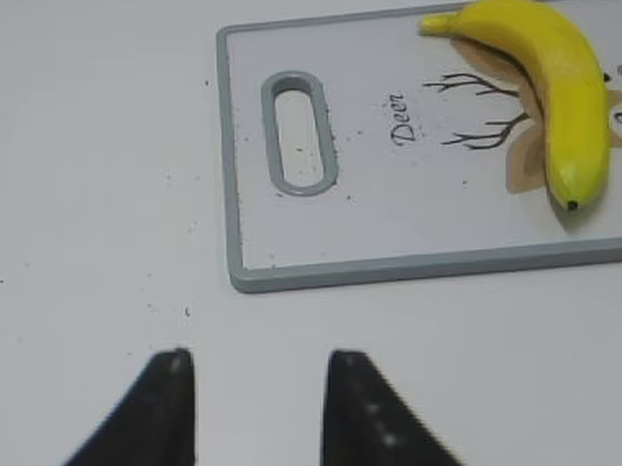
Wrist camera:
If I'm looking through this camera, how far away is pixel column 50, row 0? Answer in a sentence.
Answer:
In this image, the depth of pixel column 50, row 0 is roughly 23 inches.
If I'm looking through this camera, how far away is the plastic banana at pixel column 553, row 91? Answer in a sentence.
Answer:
In this image, the depth of the plastic banana at pixel column 553, row 91 is roughly 18 inches.
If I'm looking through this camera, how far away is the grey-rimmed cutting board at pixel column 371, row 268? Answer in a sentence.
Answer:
In this image, the depth of the grey-rimmed cutting board at pixel column 371, row 268 is roughly 17 inches.
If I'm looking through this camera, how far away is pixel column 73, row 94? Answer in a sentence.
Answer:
In this image, the depth of pixel column 73, row 94 is roughly 20 inches.
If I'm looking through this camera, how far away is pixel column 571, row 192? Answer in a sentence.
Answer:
In this image, the depth of pixel column 571, row 192 is roughly 16 inches.
